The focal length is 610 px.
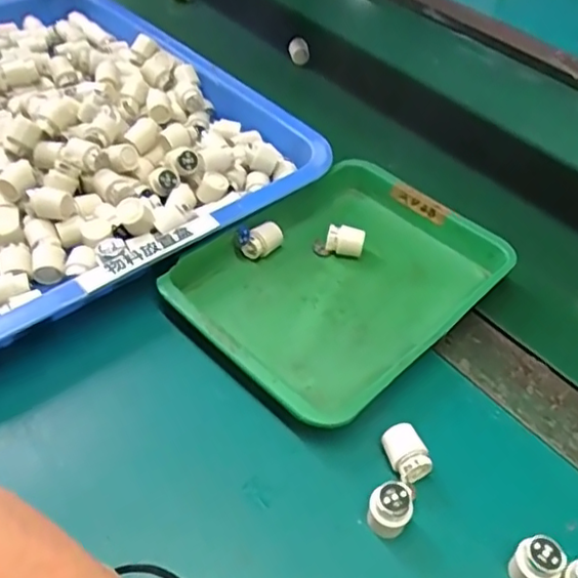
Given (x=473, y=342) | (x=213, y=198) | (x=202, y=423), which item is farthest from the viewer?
(x=213, y=198)

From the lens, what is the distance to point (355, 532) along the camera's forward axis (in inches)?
12.62

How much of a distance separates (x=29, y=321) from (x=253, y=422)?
0.139 m

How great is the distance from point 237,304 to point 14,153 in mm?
206

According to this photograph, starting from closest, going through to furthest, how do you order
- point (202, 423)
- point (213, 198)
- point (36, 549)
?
point (36, 549) → point (202, 423) → point (213, 198)

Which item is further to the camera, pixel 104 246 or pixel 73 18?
pixel 73 18

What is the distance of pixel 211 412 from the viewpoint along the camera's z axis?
360 mm

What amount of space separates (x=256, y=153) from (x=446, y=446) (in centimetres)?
26.7

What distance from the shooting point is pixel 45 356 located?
0.389 m

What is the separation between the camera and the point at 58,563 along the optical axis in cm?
24.3

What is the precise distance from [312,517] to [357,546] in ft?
0.090

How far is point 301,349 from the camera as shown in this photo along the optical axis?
15.62 inches

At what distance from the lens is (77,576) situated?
9.55 inches

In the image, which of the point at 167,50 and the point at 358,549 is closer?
the point at 358,549

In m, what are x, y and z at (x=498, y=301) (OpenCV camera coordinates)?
(0.153, 0.009, 0.444)

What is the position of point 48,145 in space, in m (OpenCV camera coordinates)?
(-0.181, -0.109, 0.467)

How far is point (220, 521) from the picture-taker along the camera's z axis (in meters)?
0.321

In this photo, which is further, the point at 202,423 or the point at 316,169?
the point at 316,169

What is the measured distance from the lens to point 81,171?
0.450 metres

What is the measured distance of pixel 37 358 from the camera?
1.272 ft

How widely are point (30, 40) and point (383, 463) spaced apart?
1.800 ft

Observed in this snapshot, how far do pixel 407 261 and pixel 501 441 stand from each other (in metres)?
0.153

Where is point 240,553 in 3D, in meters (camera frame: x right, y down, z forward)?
(-0.024, 0.133, 0.311)
